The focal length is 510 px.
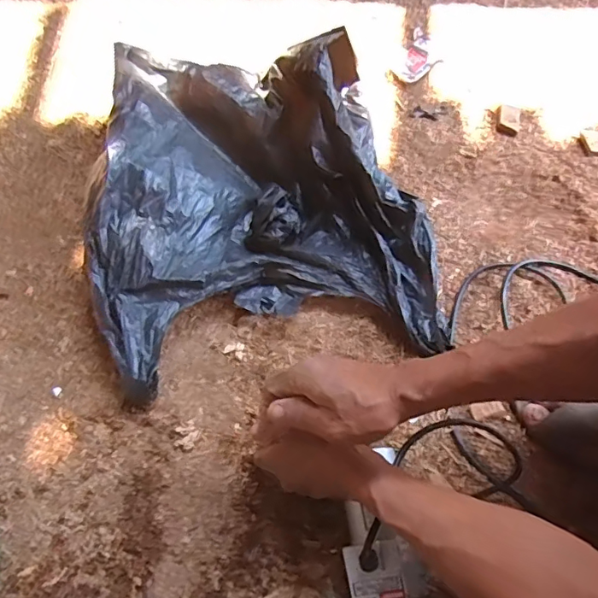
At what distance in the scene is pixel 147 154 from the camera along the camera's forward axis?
2.019ft

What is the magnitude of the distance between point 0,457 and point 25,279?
226 millimetres

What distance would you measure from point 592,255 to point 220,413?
54.3 centimetres

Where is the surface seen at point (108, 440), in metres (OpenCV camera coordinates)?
(-0.213, 0.158, 0.569)

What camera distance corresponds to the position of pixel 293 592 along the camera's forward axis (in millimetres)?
510

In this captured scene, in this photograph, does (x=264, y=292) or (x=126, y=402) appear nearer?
(x=126, y=402)

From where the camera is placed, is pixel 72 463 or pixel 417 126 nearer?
pixel 72 463

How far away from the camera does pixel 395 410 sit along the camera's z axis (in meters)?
0.402

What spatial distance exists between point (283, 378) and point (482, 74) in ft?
2.254

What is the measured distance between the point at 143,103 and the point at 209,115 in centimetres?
8.9

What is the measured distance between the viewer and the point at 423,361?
1.376 ft

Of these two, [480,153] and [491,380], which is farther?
[480,153]

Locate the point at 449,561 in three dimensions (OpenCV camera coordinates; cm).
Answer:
(11.1, 19.4, 37.5)

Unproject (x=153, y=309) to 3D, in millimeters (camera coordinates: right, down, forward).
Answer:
(-169, 12, 591)

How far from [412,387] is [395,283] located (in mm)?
246

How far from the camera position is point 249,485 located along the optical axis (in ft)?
1.822

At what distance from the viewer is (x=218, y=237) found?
66.1 centimetres

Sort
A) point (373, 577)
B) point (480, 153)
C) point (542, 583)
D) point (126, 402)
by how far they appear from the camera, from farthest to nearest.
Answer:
point (480, 153), point (126, 402), point (373, 577), point (542, 583)

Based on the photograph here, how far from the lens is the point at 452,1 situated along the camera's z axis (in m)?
0.944

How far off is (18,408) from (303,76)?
0.539 metres

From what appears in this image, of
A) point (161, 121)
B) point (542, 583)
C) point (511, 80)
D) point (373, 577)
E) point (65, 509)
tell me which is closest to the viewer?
point (542, 583)

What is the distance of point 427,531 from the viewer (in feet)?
1.300

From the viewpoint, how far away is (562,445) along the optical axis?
0.570 m
